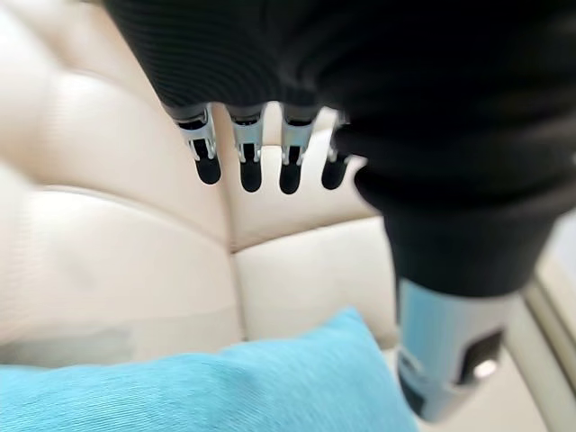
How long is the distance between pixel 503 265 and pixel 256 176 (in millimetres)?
186

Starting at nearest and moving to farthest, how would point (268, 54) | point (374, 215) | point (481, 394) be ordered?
1. point (268, 54)
2. point (481, 394)
3. point (374, 215)

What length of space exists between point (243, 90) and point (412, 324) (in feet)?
0.246

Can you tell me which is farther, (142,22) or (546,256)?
(546,256)

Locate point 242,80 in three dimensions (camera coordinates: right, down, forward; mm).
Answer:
(-14, -41, 77)

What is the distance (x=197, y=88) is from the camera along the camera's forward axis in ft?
0.265

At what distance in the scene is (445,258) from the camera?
5.0cm

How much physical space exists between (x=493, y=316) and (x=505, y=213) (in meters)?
0.020

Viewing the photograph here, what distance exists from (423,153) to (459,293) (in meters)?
0.026

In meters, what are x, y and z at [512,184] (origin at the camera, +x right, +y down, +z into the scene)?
(0.034, -0.007, 0.044)

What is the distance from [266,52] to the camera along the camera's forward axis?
64mm

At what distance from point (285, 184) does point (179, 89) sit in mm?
117

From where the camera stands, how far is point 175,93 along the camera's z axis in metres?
0.084

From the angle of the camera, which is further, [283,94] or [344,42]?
[283,94]

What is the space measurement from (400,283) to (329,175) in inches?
4.86

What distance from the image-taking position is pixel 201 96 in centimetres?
8.4

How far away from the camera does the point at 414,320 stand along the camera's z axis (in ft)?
0.197

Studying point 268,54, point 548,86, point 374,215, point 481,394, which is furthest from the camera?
point 374,215

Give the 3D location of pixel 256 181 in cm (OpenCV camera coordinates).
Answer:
(-3.0, -3.9, 21.8)

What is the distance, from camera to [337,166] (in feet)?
0.546

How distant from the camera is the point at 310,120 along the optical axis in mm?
132

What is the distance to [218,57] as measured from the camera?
0.225 feet

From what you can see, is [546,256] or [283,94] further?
[546,256]
